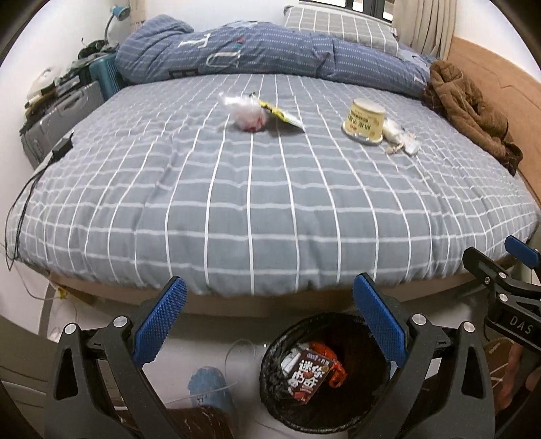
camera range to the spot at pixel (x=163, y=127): 36 cm
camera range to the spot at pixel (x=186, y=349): 55 cm
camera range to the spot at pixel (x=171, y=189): 24 cm
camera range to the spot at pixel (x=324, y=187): 25 cm
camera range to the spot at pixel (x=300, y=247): 21 cm
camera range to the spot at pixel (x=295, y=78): 69 cm
